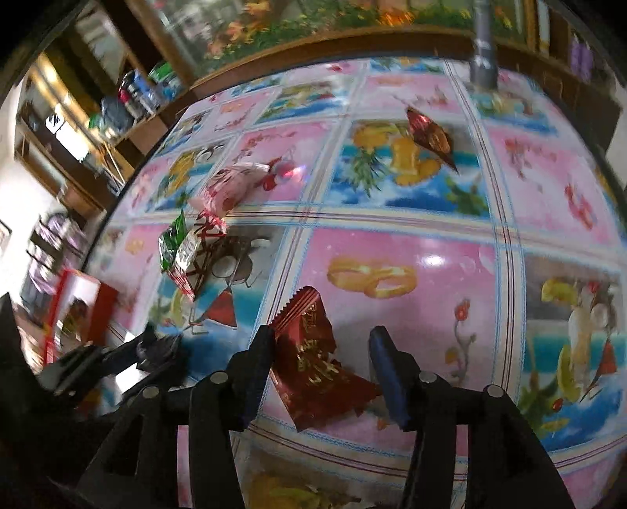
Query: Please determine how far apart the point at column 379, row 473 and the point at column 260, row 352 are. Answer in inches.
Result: About 3.6 inches.
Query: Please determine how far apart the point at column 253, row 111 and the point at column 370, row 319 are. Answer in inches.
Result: About 14.1 inches.
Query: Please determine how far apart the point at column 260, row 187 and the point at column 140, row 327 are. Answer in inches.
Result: About 7.1 inches.
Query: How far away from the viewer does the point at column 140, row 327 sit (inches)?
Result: 7.1 inches from the camera.
